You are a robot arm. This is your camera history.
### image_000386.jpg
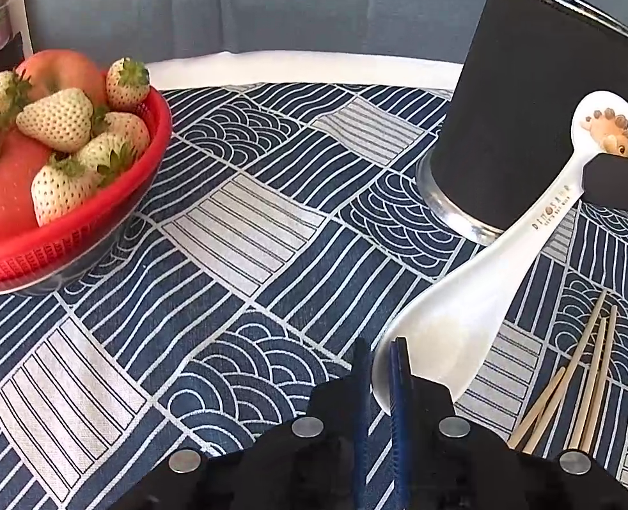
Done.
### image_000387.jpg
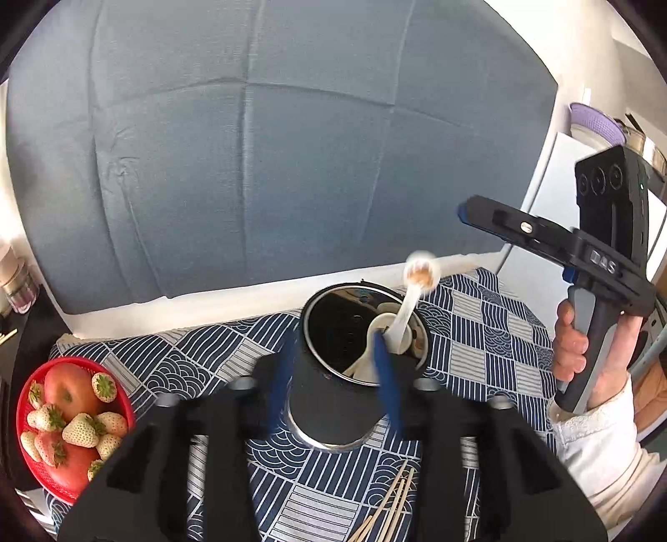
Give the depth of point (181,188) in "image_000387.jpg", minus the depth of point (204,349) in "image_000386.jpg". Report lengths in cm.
8.4cm

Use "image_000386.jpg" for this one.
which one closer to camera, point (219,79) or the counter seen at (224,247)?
the counter seen at (224,247)

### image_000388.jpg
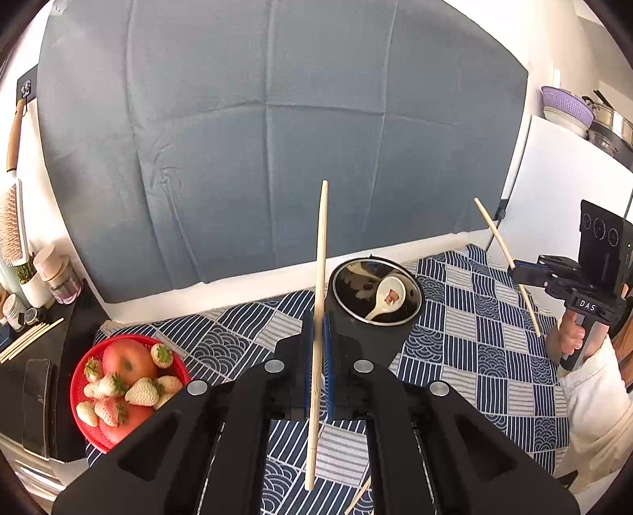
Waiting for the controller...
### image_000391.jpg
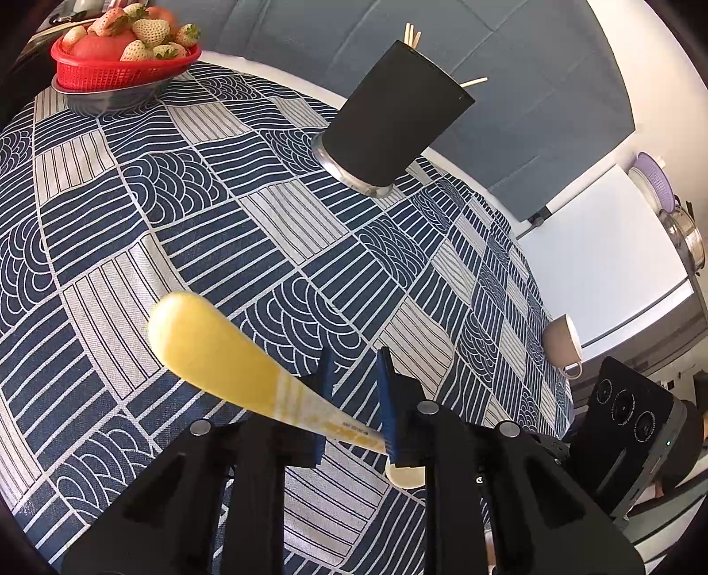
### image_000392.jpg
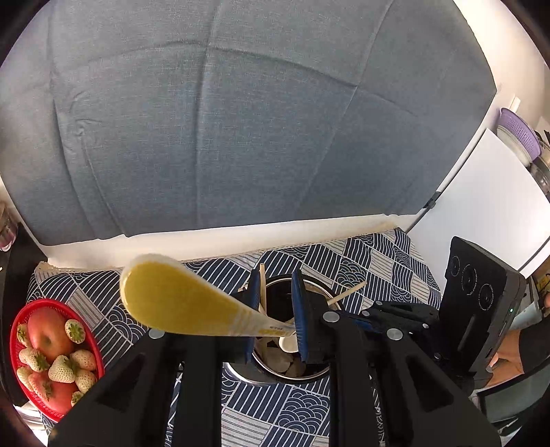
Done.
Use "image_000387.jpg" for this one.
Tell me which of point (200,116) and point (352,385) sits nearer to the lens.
point (352,385)

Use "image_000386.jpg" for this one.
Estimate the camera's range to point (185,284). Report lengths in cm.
20.5cm

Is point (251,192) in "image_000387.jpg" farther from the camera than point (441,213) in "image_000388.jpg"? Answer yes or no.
no

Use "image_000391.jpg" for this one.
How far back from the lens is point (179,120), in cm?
18.8cm

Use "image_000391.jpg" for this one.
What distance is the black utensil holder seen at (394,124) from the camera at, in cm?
22.7cm

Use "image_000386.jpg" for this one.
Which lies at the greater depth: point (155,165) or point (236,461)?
point (155,165)

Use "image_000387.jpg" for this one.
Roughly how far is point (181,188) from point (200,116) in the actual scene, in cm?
9.3cm

